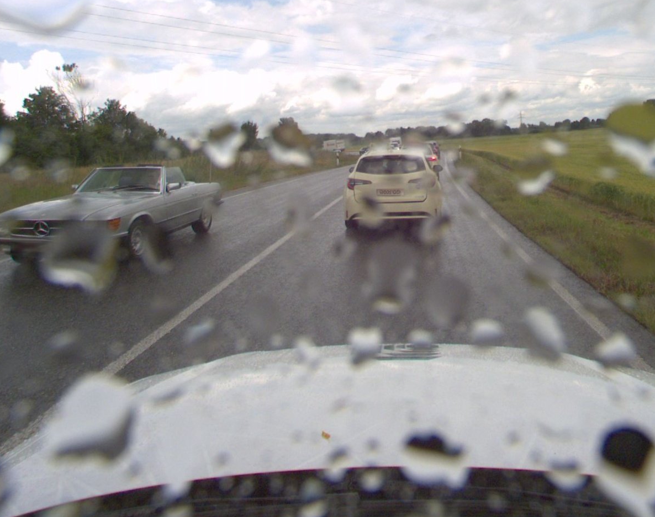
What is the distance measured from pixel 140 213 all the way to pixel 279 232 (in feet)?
9.05

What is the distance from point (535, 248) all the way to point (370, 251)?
2.38 metres

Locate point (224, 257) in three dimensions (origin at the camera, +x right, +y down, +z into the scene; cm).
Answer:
(-141, -6, 795)

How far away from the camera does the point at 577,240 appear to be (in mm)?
7681

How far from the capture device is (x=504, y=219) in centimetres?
1025

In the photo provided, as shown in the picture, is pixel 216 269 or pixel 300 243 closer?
pixel 216 269

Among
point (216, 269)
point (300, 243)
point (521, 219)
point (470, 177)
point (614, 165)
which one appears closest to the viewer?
point (216, 269)

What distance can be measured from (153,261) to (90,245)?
0.82 metres

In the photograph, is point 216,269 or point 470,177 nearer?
point 216,269

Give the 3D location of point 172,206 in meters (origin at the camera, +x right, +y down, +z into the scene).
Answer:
(-2.34, -0.83, 8.61)

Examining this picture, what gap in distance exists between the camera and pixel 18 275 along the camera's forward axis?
7421 millimetres

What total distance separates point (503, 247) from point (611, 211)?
908cm

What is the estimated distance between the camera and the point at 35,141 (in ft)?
245

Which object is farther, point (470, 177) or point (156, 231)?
point (470, 177)

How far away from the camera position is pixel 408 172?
873cm

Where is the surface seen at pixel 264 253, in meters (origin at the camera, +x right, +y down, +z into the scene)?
(-0.86, -0.11, 8.09)

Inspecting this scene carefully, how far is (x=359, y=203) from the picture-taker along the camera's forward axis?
8.85 metres

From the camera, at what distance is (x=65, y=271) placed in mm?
7673

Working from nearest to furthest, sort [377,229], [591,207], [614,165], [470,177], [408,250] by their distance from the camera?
[408,250] < [377,229] < [591,207] < [470,177] < [614,165]

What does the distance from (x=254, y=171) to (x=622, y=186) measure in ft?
60.1

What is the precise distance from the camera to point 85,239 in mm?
7838

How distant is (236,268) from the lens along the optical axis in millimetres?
7194

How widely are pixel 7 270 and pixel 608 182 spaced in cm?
1569
